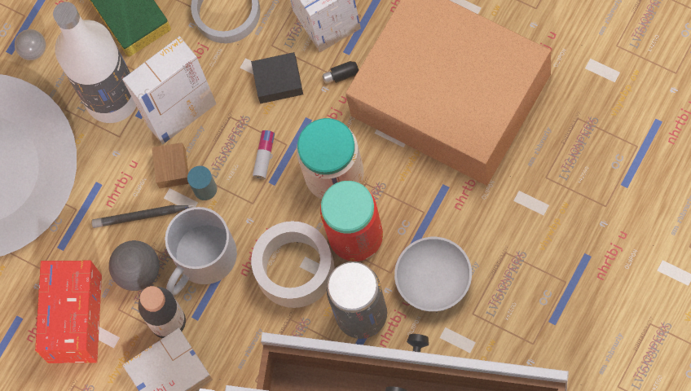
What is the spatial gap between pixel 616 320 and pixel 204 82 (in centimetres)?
62.4

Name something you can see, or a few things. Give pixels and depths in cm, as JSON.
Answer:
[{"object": "mug", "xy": [199, 248], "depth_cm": 281.9}]

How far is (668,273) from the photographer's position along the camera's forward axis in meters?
2.757

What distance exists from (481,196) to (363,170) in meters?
0.161

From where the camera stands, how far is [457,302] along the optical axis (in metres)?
2.736

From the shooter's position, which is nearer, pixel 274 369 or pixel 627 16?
pixel 274 369

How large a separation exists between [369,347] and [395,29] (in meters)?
0.462

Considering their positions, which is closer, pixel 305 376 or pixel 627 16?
pixel 305 376

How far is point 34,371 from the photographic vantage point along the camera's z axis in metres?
2.792

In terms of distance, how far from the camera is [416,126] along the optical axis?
2.750 meters

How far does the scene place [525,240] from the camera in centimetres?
278.7

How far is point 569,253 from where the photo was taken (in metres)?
2.777

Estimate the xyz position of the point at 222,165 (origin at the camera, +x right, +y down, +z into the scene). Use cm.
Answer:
(-16.7, -4.0, 285.6)

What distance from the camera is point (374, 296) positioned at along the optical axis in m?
2.633

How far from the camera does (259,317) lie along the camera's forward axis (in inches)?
109.74

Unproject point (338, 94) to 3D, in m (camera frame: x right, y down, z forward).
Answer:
(-0.009, -0.138, 2.872)

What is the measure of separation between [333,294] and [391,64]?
0.336 m
